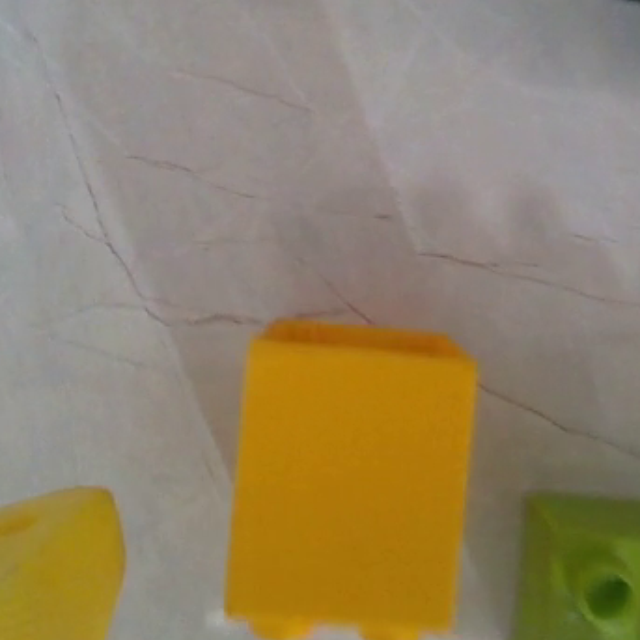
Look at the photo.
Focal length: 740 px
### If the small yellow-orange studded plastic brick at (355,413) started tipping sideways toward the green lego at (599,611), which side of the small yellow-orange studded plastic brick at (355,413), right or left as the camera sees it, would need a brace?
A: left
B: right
B

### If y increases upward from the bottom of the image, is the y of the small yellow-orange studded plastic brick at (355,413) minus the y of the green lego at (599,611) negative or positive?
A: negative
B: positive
B

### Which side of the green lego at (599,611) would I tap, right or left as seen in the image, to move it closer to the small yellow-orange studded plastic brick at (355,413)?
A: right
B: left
A

